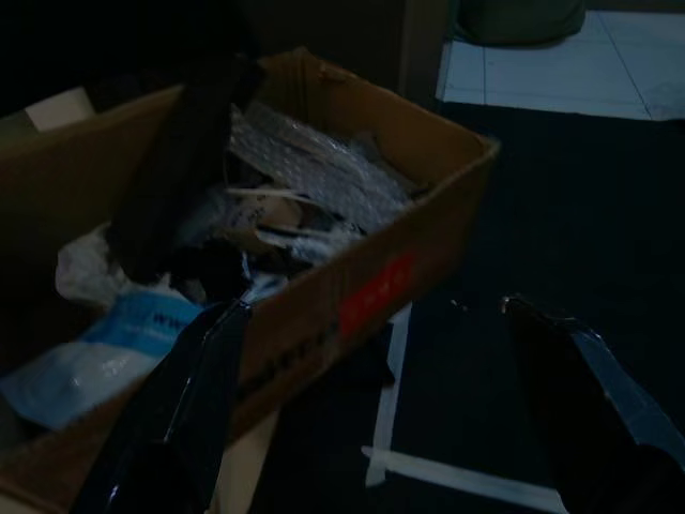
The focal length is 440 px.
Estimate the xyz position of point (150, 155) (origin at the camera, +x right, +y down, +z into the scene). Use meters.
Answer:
(-0.211, -0.104, 0.472)

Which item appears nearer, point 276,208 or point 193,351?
point 193,351

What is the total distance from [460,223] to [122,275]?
341 mm

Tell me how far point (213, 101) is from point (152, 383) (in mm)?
376

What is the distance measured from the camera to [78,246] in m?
0.484

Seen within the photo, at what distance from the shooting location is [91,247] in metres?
0.481

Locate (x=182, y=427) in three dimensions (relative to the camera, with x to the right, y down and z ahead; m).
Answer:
(-0.025, 0.027, 0.067)

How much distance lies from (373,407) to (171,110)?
0.590m

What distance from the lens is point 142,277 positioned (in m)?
0.410

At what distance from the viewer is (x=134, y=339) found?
37.9 centimetres

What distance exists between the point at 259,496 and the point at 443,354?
41.4 centimetres

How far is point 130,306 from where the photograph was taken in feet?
1.330

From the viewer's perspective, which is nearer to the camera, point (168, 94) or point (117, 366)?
point (117, 366)

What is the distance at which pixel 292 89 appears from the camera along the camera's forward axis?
22.44 inches

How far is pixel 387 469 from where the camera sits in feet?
2.382

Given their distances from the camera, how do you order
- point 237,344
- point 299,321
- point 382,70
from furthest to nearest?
point 382,70
point 299,321
point 237,344

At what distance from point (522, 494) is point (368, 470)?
0.805 feet

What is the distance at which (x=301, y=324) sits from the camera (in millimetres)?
338

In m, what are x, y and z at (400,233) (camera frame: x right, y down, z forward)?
(0.044, -0.016, 0.360)

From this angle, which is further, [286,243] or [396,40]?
[396,40]

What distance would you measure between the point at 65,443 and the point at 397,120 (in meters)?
0.411

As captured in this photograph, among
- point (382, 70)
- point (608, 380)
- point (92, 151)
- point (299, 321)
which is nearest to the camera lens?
point (608, 380)

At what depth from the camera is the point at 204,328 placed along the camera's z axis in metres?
0.088
